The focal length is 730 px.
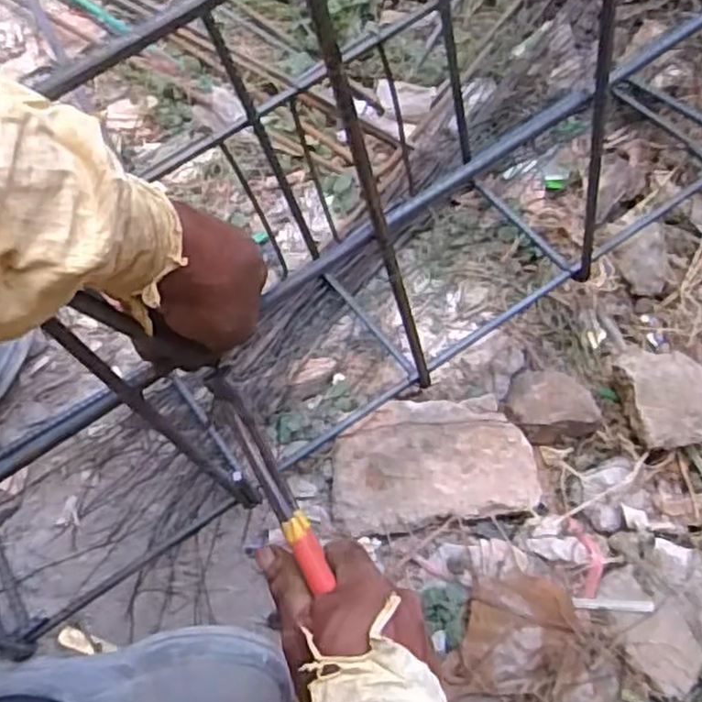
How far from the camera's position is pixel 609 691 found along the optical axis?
0.58m

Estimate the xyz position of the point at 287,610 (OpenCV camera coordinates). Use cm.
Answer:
(-3.7, 15.0, 41.9)

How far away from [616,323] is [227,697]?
487mm

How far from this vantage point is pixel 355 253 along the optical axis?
2.423 ft

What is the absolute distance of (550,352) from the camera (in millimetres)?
718

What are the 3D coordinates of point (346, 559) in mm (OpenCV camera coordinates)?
(-2, 124, 432)

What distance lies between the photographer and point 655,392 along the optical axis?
65.5 cm

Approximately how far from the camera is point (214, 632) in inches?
22.62

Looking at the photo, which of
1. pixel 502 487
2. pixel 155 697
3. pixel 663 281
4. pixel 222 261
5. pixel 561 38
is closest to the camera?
pixel 222 261

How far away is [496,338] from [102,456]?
1.277ft

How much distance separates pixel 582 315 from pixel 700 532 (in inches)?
8.81

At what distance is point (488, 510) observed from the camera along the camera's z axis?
2.116 ft

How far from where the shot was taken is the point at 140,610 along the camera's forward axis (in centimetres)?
64.1

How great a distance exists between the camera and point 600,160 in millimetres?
776

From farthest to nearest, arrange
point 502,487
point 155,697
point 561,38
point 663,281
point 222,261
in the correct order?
point 561,38 → point 663,281 → point 502,487 → point 155,697 → point 222,261

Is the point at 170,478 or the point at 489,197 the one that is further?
the point at 489,197

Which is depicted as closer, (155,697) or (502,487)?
(155,697)

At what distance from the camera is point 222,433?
0.67 metres

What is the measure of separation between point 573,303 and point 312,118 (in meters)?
0.35

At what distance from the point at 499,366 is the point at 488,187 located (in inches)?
7.50

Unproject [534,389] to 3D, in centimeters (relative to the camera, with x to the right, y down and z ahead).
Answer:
(17.2, 3.6, 68.5)

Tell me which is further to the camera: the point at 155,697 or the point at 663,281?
the point at 663,281

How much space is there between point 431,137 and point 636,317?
0.931ft
